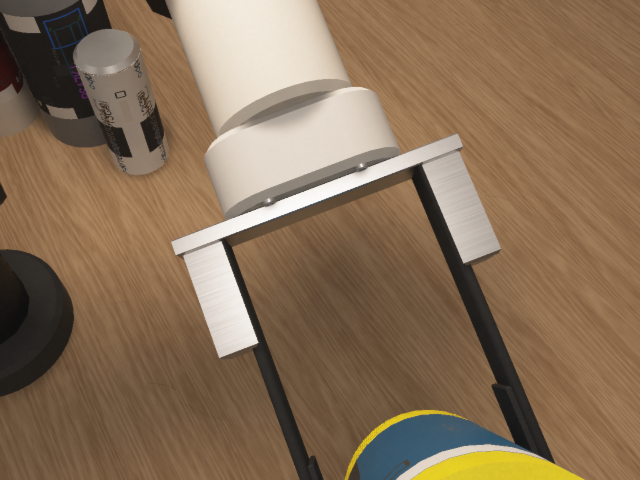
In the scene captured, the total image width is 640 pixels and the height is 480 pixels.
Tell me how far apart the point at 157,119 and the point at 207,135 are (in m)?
0.072

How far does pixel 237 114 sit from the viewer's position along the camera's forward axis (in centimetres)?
23.0

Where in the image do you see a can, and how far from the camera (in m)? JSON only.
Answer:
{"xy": [122, 100], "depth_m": 0.552}

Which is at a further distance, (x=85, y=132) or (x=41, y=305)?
(x=85, y=132)

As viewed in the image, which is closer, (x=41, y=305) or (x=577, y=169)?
(x=41, y=305)

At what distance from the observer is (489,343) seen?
0.759 ft

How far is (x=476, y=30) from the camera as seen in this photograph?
74.9 cm

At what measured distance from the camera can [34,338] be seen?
50.8 cm

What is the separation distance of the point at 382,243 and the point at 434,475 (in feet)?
1.479

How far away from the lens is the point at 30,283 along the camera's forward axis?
53.4cm

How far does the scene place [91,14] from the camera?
0.556m

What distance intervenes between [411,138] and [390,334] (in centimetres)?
21.3

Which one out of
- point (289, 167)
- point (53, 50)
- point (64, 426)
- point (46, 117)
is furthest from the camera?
point (46, 117)

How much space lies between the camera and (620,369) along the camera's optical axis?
53.2cm

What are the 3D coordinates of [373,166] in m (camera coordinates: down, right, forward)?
(-0.026, 0.019, 0.237)

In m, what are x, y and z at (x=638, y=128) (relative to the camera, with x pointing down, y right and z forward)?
(-0.111, 0.317, 0.670)

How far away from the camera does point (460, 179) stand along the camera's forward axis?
0.234 m
